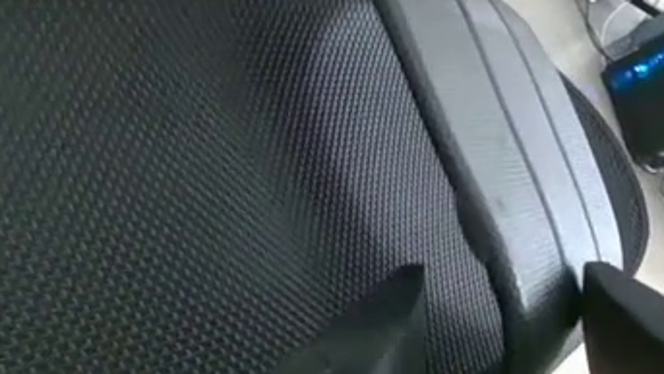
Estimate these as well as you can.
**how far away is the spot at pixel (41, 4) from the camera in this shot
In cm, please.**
The camera is 13.9cm from the spot at pixel (41, 4).

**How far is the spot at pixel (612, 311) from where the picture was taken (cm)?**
Depth: 8.3cm.

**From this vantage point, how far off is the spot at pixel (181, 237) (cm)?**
Roughly 12.7cm from the viewpoint.

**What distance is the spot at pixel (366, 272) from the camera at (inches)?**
Estimated at 5.3in.

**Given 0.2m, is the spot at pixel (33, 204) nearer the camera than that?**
yep

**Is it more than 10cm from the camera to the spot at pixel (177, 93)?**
yep

